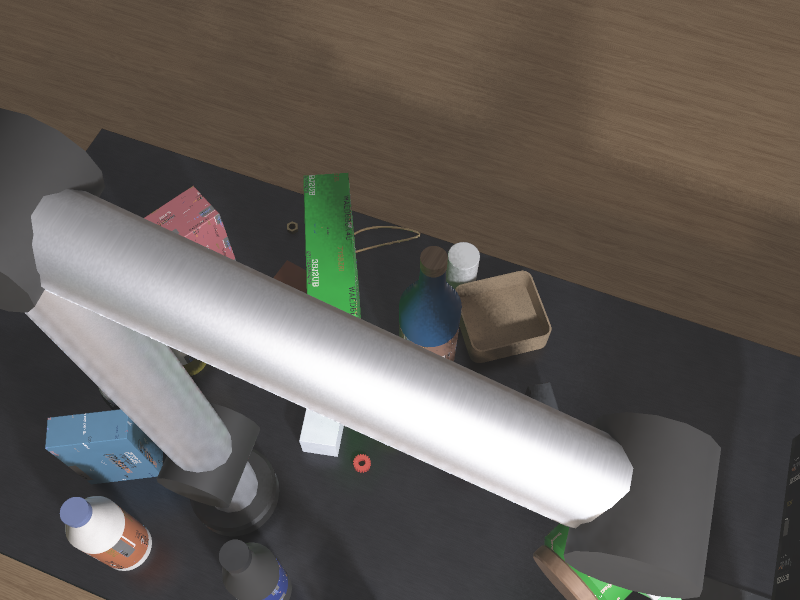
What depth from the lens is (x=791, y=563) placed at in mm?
857

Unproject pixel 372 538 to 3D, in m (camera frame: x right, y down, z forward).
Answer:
(-0.035, 0.304, 1.033)

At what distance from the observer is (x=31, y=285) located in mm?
467

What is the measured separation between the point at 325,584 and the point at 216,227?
0.481 meters

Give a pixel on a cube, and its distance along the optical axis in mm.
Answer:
(320, 434), 1047 mm

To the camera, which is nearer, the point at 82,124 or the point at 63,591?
the point at 63,591

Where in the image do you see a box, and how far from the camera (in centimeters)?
[103,446], 94.3 centimeters

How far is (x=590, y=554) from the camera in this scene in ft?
1.602

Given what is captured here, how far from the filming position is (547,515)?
0.504m

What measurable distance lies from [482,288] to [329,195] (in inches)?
13.39

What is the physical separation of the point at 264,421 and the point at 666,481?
0.709 m

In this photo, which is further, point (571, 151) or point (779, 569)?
point (571, 151)

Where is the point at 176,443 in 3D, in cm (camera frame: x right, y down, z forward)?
(-21.4, 13.7, 77.5)

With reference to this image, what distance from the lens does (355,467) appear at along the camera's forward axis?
1.070m

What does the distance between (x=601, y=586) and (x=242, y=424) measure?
1.346 ft

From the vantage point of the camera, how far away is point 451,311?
0.953 m

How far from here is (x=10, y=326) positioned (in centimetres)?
117.1

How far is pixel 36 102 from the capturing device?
2.423m

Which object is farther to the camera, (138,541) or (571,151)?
(571,151)
